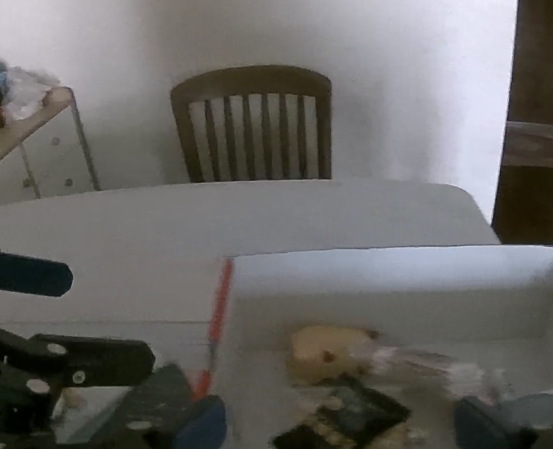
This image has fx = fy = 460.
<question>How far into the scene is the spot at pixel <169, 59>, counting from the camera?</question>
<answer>Roughly 125.6 cm.</answer>
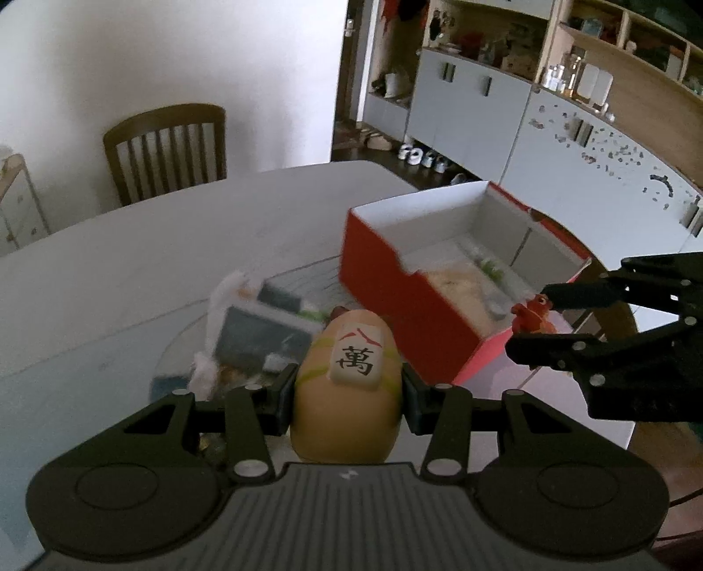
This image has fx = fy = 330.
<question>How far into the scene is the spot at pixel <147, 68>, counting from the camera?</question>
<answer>Roughly 74.3 cm.</answer>
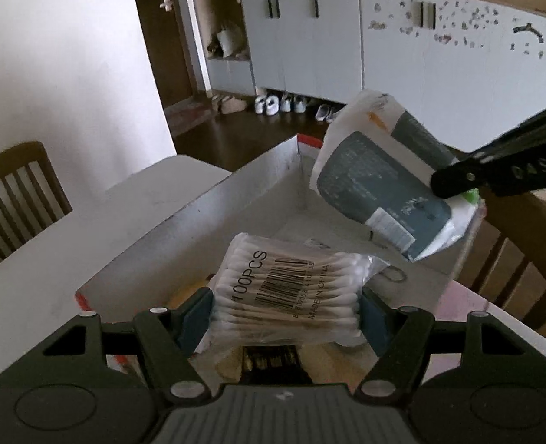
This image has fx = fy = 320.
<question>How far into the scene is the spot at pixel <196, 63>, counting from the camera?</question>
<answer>Roughly 273.8 cm.</answer>
